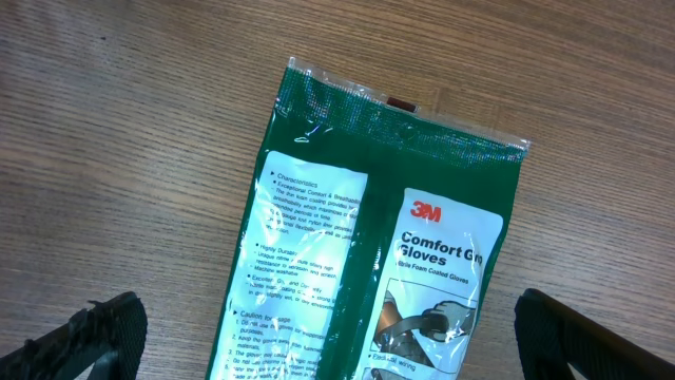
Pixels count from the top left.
Input: Check if point x=556, y=103 is closer to camera than point x=196, y=56.
Output: no
